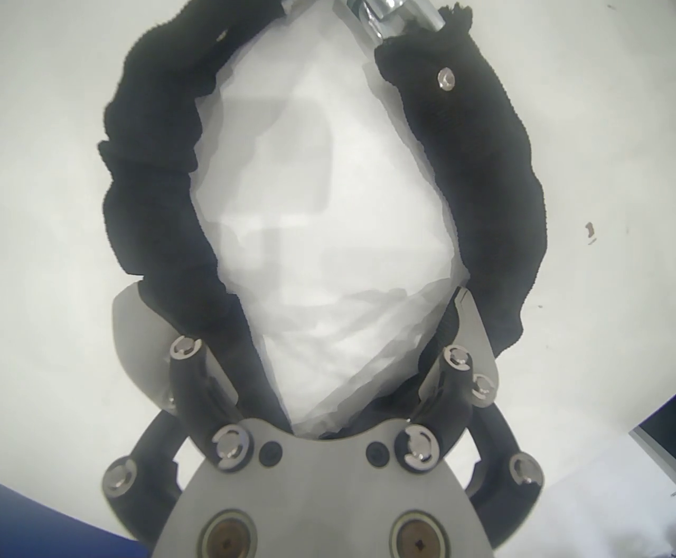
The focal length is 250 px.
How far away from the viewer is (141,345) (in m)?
0.079

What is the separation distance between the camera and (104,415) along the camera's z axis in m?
0.158

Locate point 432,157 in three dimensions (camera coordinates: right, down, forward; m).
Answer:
(0.038, -0.044, 0.090)

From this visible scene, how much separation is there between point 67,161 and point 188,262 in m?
0.067

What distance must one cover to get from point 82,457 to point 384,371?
0.245 metres

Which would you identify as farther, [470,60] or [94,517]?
[94,517]

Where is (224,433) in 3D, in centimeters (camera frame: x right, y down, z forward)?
(-2.4, 3.6, 5.8)

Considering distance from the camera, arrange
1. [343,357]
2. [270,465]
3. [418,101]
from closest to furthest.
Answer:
[270,465] < [418,101] < [343,357]

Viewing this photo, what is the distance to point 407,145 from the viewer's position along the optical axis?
95 mm

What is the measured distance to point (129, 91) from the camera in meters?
0.067

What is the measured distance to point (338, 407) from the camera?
0.515ft

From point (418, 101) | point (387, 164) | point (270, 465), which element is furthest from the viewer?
point (387, 164)

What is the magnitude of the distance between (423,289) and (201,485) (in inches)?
4.30

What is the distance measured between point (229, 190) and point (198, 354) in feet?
0.208

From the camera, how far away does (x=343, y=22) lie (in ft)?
0.258

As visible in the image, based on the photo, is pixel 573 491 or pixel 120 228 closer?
pixel 120 228

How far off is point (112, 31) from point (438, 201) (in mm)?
134

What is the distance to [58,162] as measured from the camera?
0.093 m

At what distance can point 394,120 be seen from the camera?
0.301 feet

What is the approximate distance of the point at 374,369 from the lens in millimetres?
143

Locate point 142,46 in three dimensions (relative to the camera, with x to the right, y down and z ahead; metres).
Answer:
(-0.051, -0.064, 0.063)

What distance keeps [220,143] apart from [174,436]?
0.101m
